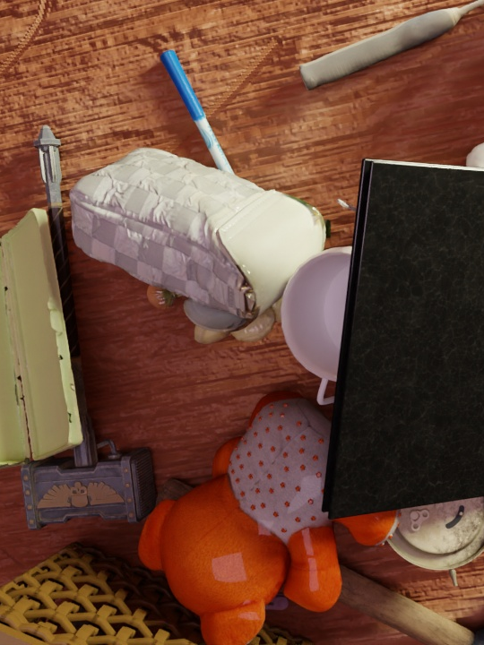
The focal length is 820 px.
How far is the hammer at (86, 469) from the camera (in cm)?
66.9
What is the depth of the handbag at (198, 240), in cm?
61.4
